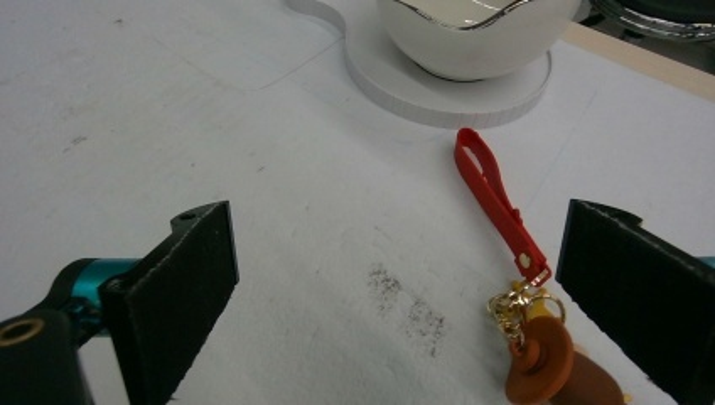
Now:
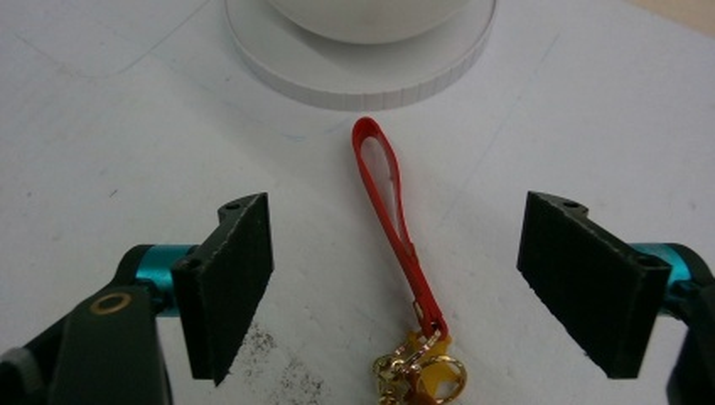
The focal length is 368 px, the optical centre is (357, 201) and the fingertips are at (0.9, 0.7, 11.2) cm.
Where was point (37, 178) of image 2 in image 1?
[199, 154]
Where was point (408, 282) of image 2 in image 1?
[507, 246]
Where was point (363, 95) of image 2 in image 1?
[460, 114]
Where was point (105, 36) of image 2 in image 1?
[250, 63]
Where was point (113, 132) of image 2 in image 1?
[259, 127]
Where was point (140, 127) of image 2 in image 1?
[281, 126]
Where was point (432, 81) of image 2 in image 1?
[510, 110]
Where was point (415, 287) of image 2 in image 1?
[521, 242]
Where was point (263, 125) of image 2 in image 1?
[379, 132]
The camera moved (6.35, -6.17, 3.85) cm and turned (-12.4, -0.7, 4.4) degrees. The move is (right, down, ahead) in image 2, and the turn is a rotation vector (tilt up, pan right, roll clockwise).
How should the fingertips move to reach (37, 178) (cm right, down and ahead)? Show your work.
Match in image 1: (199, 154)
Lens distortion: small
Corrected for the turn = (199, 154) rotated by (12.4, 0.7, -4.4) degrees = (190, 83)
Parallax in x = 190 - 37 = 153 px
Pixels from centre = 190 - 357 = -167 px
Depth = (focal length * move right - pixels from centre * move ahead) / parallax = (368 * 6.35 - (-167) * 3.85) / 153 = (2336.8 - (-642.95)) / 153 = 2979.75 / 153 = 19.5 cm
Right of the camera: about -17.1 cm
Down from the camera: about -1.3 cm
Offset = (right, down, depth) - fingertips = (-17.1, -1.3, 19.5) - (0.9, 0.7, 11.2) = (-18.0, -2.0, 8.3) cm
Between the fingers? no
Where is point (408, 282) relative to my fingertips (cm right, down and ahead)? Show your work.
Match in image 1: (507, 246)
Lens distortion: small
Corrected for the turn = (507, 246) rotated by (12.4, 0.7, -4.4) degrees = (512, 154)
Parallax in y = 154 - 282 = -128 px
Pixels from centre = 154 - 201 = -47 px
Depth = (focal length * move down - pixels from centre * move ahead) / parallax = (368 * (-6.17) - (-47) * 3.85) / (-128) = (-2270.56 - (-180.95)) / (-128) = -2089.61 / (-128) = 16.3 cm
Right of the camera = (x - centre x) * depth / focal length = (408 - 357) * 16.3 / 368 = 2.3 cm
Down from the camera = (y - centre y) * depth / focal length = (282 - 201) * 16.3 / 368 = 3.6 cm
Offset = (right, down, depth) - fingertips = (2.3, 3.6, 16.3) - (0.9, 0.7, 11.2) = (1.4, 2.9, 5.1) cm
Between the fingers? no
